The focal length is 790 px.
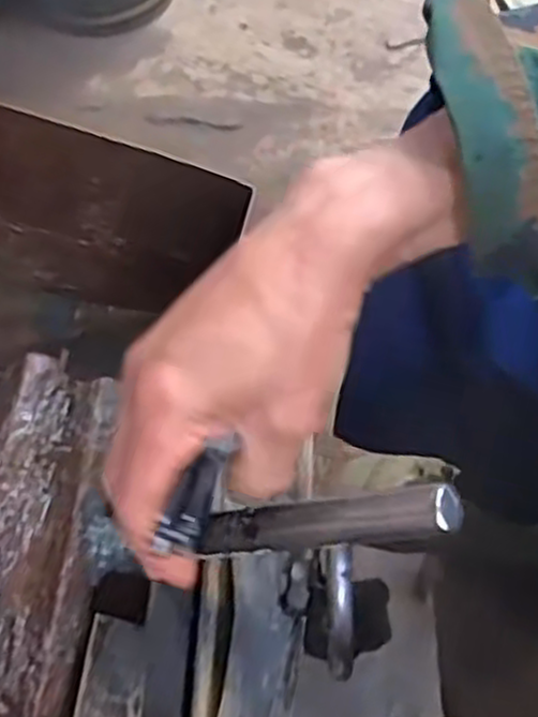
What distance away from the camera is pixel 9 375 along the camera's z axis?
1.408 ft

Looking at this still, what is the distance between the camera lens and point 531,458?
61.7 cm

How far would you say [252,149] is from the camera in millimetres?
1549

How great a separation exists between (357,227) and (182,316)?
0.07m

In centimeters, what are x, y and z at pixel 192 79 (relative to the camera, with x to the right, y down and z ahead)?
(-15.9, -59.4, 163.3)

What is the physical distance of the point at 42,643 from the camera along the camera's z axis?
0.38 m

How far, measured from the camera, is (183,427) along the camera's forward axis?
0.969ft

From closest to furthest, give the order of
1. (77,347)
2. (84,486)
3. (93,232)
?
(84,486)
(93,232)
(77,347)

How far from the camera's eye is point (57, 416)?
0.42 metres

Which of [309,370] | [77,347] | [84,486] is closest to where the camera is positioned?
[309,370]

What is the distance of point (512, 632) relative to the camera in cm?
70.1

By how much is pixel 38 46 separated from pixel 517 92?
165.4cm

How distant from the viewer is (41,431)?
41.6cm

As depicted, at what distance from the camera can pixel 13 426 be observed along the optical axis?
0.41m

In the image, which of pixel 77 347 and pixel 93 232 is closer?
pixel 93 232

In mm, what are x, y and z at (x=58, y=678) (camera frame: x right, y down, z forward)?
(-84, 130, 369)

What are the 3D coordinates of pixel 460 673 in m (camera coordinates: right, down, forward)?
(0.172, 0.272, 0.721)

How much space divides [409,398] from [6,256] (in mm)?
302

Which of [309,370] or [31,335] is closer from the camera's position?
[309,370]

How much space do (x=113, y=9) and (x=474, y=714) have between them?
1553mm

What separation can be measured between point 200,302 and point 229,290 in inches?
0.47

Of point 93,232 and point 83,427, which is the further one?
point 93,232

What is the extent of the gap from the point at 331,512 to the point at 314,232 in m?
0.12
